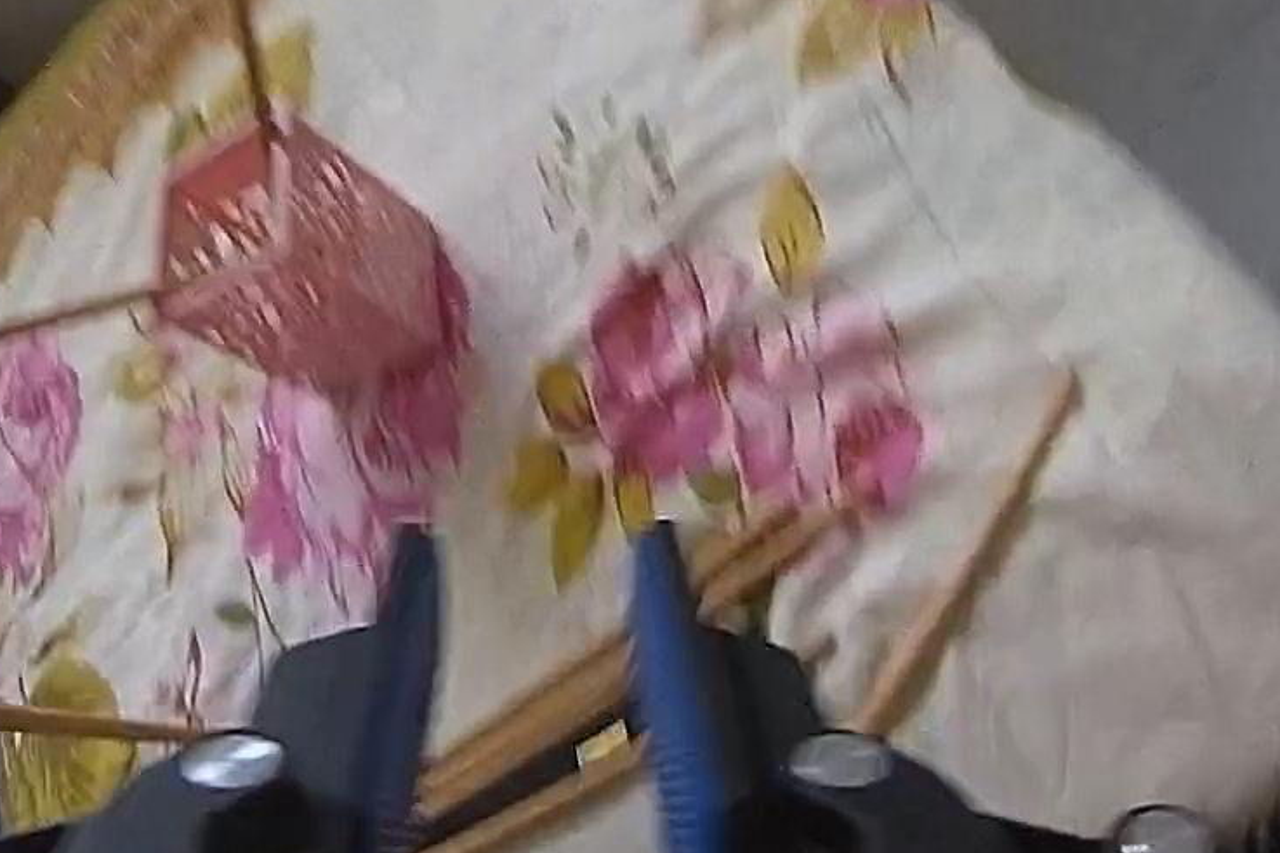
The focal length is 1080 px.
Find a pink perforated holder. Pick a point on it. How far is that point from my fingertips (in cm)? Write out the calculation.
Where the fingertips would meet: at (550, 593), depth ≈ 12.9 cm
Pink perforated holder: at (301, 266), depth ≈ 37.7 cm
Forward = object depth − fingertip depth = 37.7 − 12.9 = 24.8 cm
Right of the fingertips ≈ -8.7 cm
Down from the fingertips ≈ -4.8 cm
Total distance = √(forward² + right² + down²) = √(24.8² + (-8.7)² + (-4.8)²) = 26.7 cm
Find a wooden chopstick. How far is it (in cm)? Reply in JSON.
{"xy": [909, 666], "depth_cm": 29.0}
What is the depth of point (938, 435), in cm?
31.4
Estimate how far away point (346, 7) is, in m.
0.581
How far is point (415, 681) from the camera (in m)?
0.095
